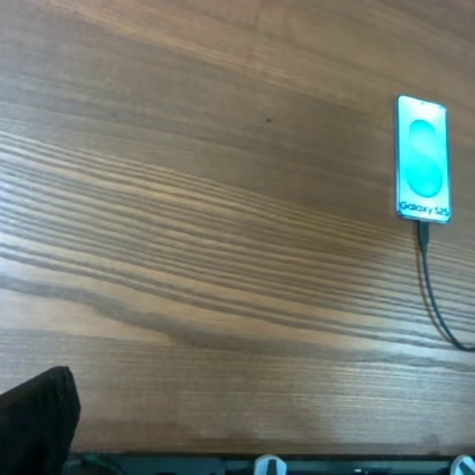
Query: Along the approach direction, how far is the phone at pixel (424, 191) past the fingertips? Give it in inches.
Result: 14.9 in
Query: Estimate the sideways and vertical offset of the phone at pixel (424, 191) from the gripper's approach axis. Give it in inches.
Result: 5.9 in right and 3.5 in down
